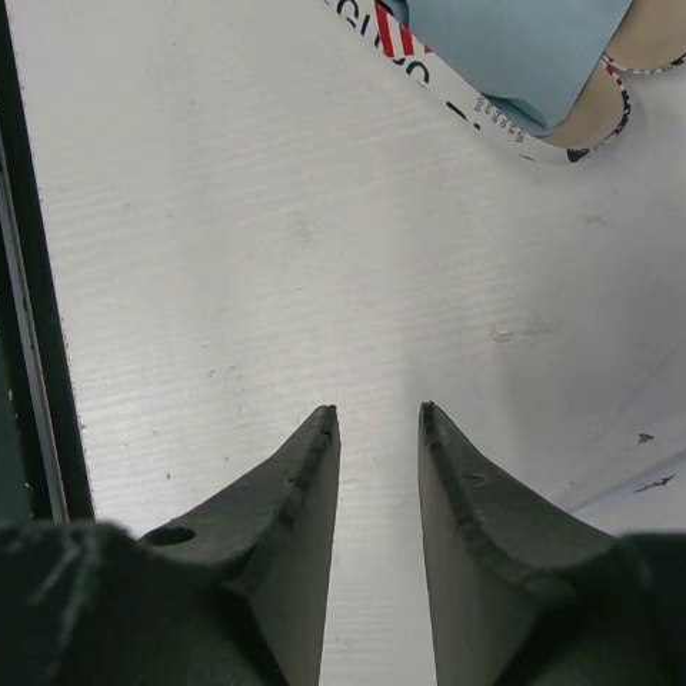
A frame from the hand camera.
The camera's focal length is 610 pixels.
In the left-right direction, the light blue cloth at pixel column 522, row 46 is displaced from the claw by 2 inches right.
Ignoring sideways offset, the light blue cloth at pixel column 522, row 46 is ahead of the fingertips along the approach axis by 5 inches.
